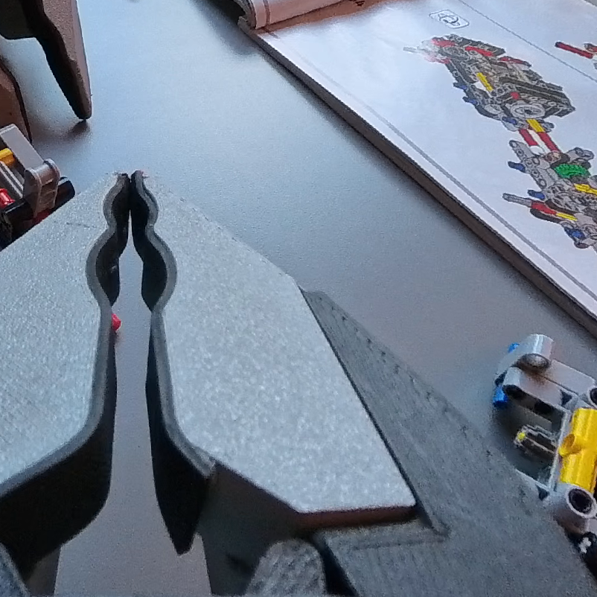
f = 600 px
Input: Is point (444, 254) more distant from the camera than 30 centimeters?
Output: no
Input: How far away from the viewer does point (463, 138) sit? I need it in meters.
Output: 0.284 meters
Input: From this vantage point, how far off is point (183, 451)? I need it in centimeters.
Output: 7.2 centimeters
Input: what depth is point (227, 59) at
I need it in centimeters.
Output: 28.3 centimeters
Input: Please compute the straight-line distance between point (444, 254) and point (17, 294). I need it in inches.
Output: 7.4 inches
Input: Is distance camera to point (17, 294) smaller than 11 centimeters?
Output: yes
